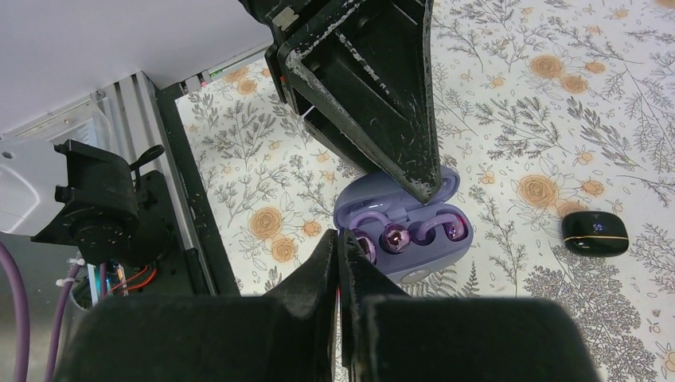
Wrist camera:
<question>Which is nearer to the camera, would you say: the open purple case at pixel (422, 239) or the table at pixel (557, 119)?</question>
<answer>the open purple case</answer>
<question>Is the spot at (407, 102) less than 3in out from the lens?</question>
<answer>no</answer>
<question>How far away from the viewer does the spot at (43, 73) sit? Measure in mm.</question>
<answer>499mm</answer>
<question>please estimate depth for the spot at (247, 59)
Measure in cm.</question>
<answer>56.4cm</answer>
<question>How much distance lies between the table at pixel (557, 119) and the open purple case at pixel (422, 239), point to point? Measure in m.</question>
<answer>0.344m</answer>
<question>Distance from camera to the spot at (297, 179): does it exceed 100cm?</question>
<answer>no</answer>
